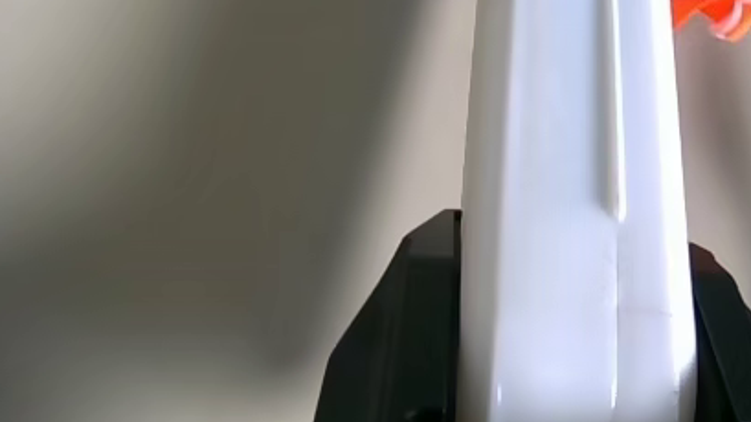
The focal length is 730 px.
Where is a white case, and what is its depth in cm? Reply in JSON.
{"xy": [579, 320], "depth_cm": 8.9}
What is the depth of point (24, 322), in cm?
14.3
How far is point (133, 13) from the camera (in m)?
0.169
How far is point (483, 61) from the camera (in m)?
0.107
